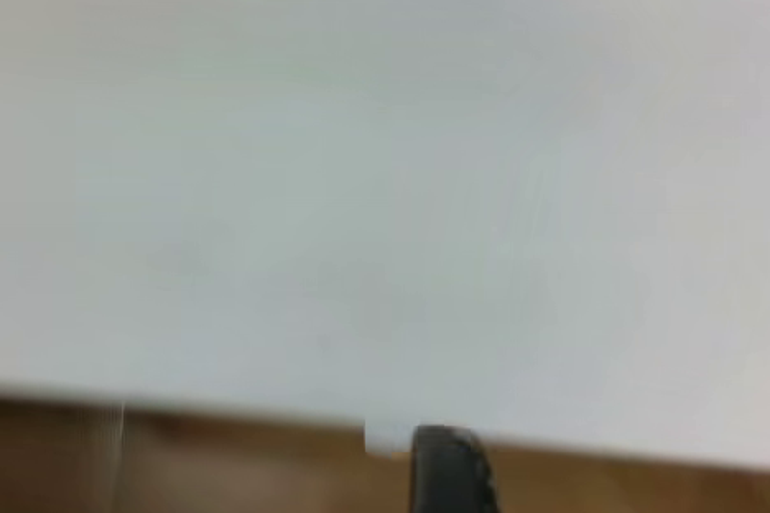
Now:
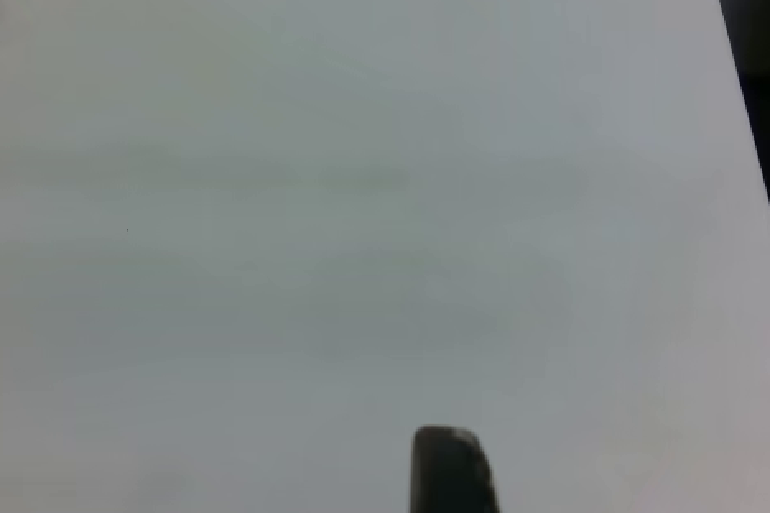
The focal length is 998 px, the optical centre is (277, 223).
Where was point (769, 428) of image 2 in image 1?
out of view
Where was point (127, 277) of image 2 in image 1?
[153, 30]
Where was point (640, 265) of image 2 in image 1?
[728, 59]
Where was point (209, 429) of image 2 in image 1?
[236, 207]
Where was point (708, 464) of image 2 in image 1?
[761, 282]
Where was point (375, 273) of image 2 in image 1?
[430, 47]
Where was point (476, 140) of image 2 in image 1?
out of view
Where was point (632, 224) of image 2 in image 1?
[728, 10]
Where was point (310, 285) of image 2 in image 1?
[356, 55]
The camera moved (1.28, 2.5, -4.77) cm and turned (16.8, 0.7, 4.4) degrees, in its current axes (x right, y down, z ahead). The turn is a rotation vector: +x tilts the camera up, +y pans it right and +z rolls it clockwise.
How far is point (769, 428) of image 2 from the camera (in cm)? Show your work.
Match in image 1: out of view, so can't triangulate
Depth by eye ≈ 47.2 cm
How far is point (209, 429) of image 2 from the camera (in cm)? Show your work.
Match in image 1: (236, 207)
Lens distortion: small
Corrected for the turn = (236, 207) rotated by (-16.8, -0.7, -4.4) degrees = (232, 511)
Parallax in y = 511 - 429 = 82 px
Pixels from centre = 511 - 223 = 288 px
Depth = (focal length · move down - pixels from centre · move ahead) / parallax = (998 · 2.5 - 288 · (-4.77)) / 82 = (2495 - (-1373.76)) / 82 = 3868.76 / 82 = 47.2 cm
